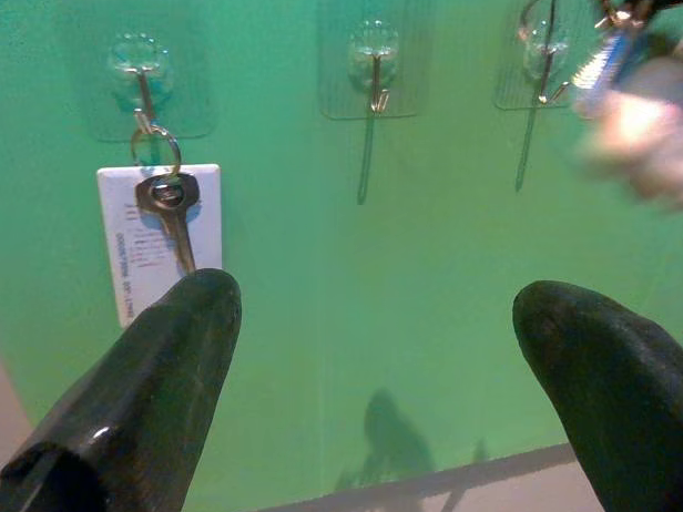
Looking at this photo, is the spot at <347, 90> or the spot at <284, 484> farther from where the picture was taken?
The spot at <284, 484>.

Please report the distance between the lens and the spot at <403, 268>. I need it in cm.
Approx. 26.7 cm.

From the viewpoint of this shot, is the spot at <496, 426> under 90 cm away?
Yes.

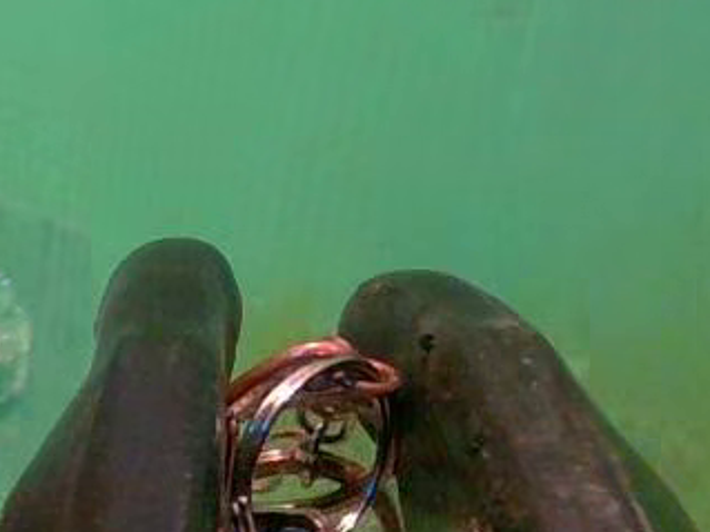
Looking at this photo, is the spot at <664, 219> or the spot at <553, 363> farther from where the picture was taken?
The spot at <664, 219>.

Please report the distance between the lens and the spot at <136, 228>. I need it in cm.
Approx. 14.7 cm.

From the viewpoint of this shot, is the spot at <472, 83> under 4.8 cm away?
No.

